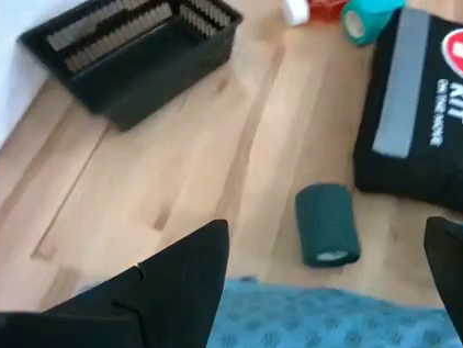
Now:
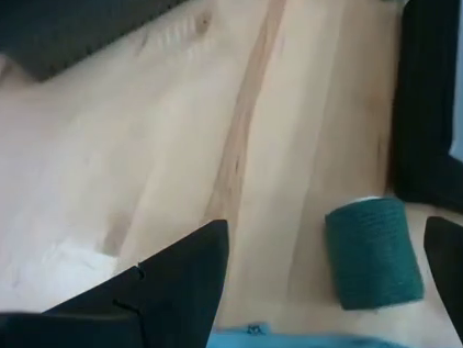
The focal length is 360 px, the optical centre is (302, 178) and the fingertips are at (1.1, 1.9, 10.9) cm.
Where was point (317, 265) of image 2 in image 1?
[295, 240]
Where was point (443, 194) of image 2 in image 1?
[381, 182]
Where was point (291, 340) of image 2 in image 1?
[271, 286]
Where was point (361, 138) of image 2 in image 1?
[334, 151]
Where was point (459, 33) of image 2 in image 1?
[392, 63]
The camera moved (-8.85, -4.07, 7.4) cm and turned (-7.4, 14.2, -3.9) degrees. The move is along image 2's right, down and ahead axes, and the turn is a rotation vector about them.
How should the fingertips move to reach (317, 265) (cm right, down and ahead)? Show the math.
In image 1: (295, 240)
Lens distortion: small
Corrected for the turn = (295, 240) rotated by (7.4, -14.2, 3.9) degrees = (201, 190)
Shift in x = 201 - 317 = -116 px
Pixels from centre = 201 - 302 = -101 px
Depth = (focal length * move right - pixels from centre * move ahead) / shift = (360 * (-8.85) - (-101) * 7.4) / (-116) = (-3186 - (-747.4)) / (-116) = -2438.6 / (-116) = 21.0 cm
Right of the camera = (x - centre x) * depth / focal length = (317 - 302) * 21.0 / 360 = 0.9 cm
Down from the camera = (y - centre y) * depth / focal length = (265 - 178) * 21.0 / 360 = 5.1 cm
From the fingertips = (right, down, depth) - fingertips = (0.9, 5.1, 21.0) - (1.1, 1.9, 10.9) = (-0.2, 3.2, 10.1) cm
Between the fingers? no
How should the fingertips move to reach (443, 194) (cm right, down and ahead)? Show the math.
In image 1: (381, 182)
Lens distortion: small
Corrected for the turn = (381, 182) rotated by (7.4, -14.2, 3.9) degrees = (292, 138)
Shift in x = 292 - 443 = -151 px
Pixels from centre = 292 - 302 = -10 px
Depth = (focal length * move right - pixels from centre * move ahead) / shift = (360 * (-8.85) - (-10) * 7.4) / (-151) = (-3186 - (-74)) / (-151) = -3112 / (-151) = 20.6 cm
Right of the camera = (x - centre x) * depth / focal length = (443 - 302) * 20.6 / 360 = 8.1 cm
Down from the camera = (y - centre y) * depth / focal length = (194 - 178) * 20.6 / 360 = 0.9 cm
From the fingertips = (right, down, depth) - fingertips = (8.1, 0.9, 20.6) - (1.1, 1.9, 10.9) = (7.0, -1.0, 9.7) cm
Between the fingers? no
